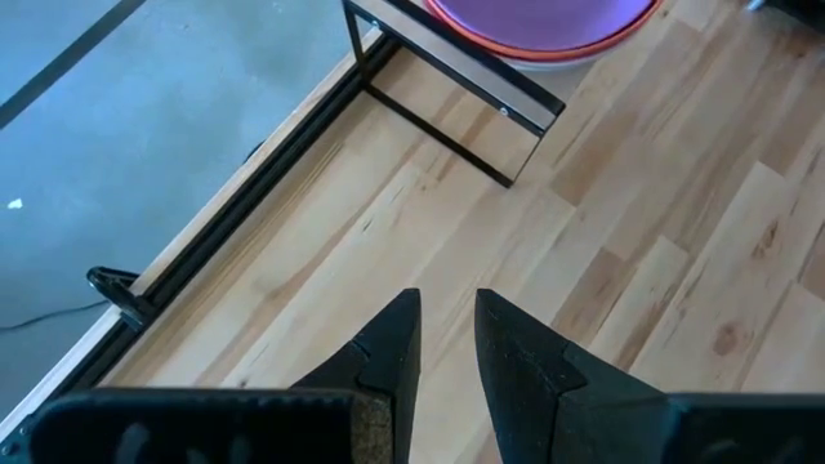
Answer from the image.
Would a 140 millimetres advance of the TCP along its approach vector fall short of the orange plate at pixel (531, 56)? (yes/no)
Yes

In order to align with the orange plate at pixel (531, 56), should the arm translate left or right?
right

